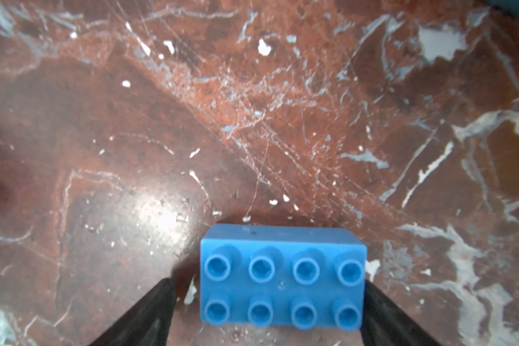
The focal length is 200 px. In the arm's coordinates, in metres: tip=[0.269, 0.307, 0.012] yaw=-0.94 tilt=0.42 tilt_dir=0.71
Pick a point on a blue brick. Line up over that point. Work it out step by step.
Blue brick: at (279, 275)
Where the gripper would land: (259, 288)
Offset right in the image: about 0.008 m
Offset up in the image: about 0.015 m
Image right, in the arm's axes = (cos(yaw), sin(yaw)) = (cos(-0.94), sin(-0.94)) = (0.590, -0.808)
Image up, in the arm's axes = (-sin(yaw), cos(yaw)) = (0.808, 0.590)
Move = offset right * image right + offset up * image up = 0.008 * (0.590, -0.808) + 0.015 * (0.808, 0.590) = (0.017, 0.002) m
Target = tip + move = (0.269, 0.307) + (0.017, 0.002) = (0.286, 0.309) m
Distance to move = sqrt(0.017^2 + 0.002^2) = 0.017 m
Already lined up (within 0.02 m)? 0.017 < 0.02, so yes
